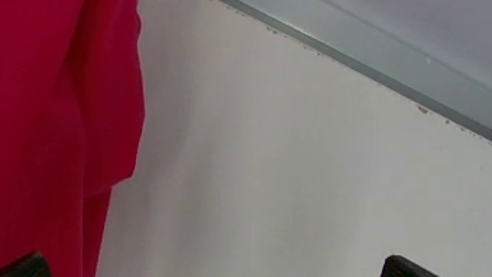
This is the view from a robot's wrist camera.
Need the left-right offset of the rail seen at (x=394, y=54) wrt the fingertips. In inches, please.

Roughly 3.7 in right.

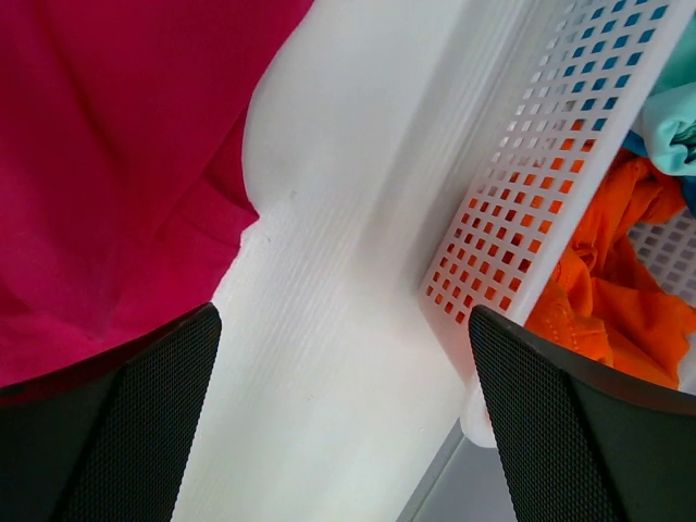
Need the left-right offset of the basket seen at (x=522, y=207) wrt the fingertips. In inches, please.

Roughly 3.7 in right.

